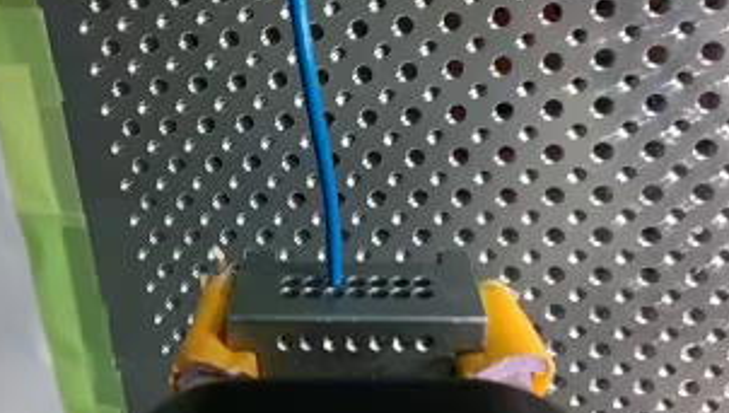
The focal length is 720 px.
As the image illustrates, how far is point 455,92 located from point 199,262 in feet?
0.532

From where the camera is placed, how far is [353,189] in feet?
1.134

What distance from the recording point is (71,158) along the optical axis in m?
0.371

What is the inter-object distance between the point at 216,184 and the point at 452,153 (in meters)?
0.119

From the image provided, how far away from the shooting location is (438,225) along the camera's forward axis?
1.131ft

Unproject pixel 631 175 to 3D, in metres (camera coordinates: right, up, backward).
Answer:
(0.116, 0.014, -0.319)

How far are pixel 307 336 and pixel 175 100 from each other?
25.6 centimetres

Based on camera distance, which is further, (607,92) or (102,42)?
(102,42)

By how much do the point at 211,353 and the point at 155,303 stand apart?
30.0cm

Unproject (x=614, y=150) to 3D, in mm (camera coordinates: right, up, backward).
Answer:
(107, 24, -314)

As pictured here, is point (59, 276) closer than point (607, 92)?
No

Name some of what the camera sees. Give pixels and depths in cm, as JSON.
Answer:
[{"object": "dark grey connector", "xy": [356, 307], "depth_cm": 11.5}]

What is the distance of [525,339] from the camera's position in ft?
0.387

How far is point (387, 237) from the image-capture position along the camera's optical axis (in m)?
0.356

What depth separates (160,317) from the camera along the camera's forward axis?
1.325 ft

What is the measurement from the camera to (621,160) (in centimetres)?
31.5

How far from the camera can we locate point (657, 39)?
29.3 centimetres

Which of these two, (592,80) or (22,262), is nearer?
(592,80)
